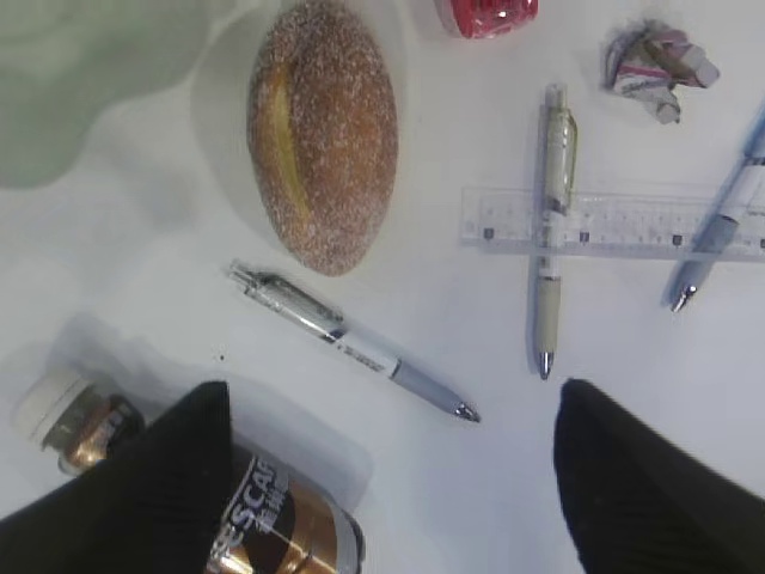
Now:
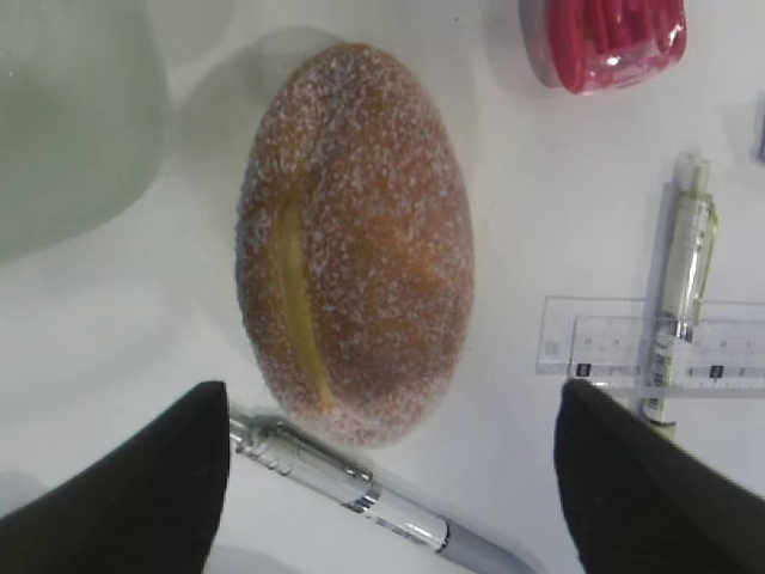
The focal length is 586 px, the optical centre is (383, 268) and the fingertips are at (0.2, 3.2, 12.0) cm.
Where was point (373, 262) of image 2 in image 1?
[330, 110]
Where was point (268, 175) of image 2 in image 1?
[267, 63]
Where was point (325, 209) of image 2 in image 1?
[301, 81]
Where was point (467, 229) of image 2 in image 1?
[389, 99]
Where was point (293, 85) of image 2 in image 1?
[282, 17]
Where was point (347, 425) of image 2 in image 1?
[319, 244]
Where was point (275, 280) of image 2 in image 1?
[271, 127]
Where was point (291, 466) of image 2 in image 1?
[282, 304]
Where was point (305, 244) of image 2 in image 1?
[289, 105]
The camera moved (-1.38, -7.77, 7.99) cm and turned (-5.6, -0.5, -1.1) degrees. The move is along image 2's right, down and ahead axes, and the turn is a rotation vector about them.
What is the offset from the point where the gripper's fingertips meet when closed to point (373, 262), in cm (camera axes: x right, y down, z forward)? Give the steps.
Same point in image 1: (330, 110)
Lens distortion: small
With the camera's turn undone = (330, 110) rotated by (5.6, 0.5, 1.1) degrees = (337, 46)
Parallax in y = 46 - 262 = -216 px
Pixels from centre = 46 - 268 = -222 px
Depth = (focal length × move down - pixels from centre × move ahead) / parallax = (586 × (-7.77) - (-222) × 7.99) / (-216) = (-4553.22 - (-1773.78)) / (-216) = -2779.44 / (-216) = 12.9 cm
Right of the camera = (x - centre x) × depth / focal length = (373 - 383) × 12.9 / 586 = -0.2 cm
Down from the camera = (y - centre y) × depth / focal length = (262 - 268) × 12.9 / 586 = -0.1 cm
From the fingertips = (right, down, depth) - fingertips = (-0.2, -0.1, 12.9) - (0.2, 3.2, 12.0) = (-0.4, -3.3, 0.9) cm
Would the fingertips close on that exact spot? no
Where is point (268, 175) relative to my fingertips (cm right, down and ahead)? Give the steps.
Same point in image 1: (267, 63)
Lens distortion: small
With the camera's turn undone = (267, 63) rotated by (5.6, 0.5, 1.1) degrees = (272, -6)
Parallax in y = -6 - 175 = -181 px
Pixels from centre = -6 - 268 = -274 px
Depth = (focal length × move down - pixels from centre × move ahead) / parallax = (586 × (-7.77) - (-274) × 7.99) / (-181) = (-4553.22 - (-2189.26)) / (-181) = -2363.96 / (-181) = 13.1 cm
Right of the camera = (x - centre x) × depth / focal length = (268 - 383) × 13.1 / 586 = -2.6 cm
Down from the camera = (y - centre y) × depth / focal length = (175 - 268) × 13.1 / 586 = -2.1 cm
From the fingertips = (right, down, depth) - fingertips = (-2.6, -2.1, 13.1) - (0.2, 3.2, 12.0) = (-2.8, -5.3, 1.1) cm
Would the fingertips close on that exact spot? no
